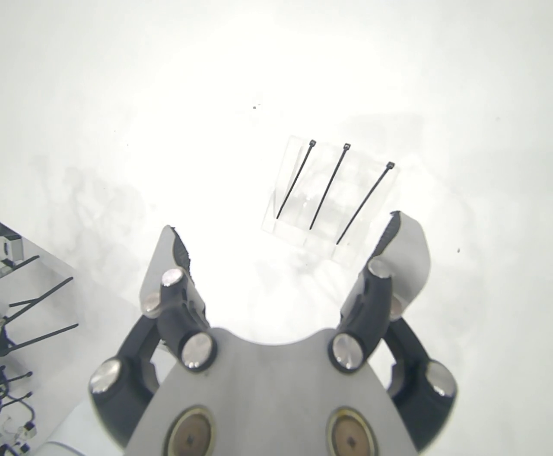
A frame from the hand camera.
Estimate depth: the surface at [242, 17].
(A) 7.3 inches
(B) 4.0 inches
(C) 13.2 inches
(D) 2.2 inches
(A) 7.3 inches
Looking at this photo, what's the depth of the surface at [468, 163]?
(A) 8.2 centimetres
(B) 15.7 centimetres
(B) 15.7 centimetres
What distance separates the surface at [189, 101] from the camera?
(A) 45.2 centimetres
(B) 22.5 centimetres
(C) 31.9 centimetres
(B) 22.5 centimetres
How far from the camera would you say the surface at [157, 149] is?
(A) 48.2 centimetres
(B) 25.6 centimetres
(B) 25.6 centimetres
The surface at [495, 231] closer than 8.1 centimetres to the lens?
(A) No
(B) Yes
(A) No
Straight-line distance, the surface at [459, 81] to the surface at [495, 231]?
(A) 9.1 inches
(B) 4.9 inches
(B) 4.9 inches
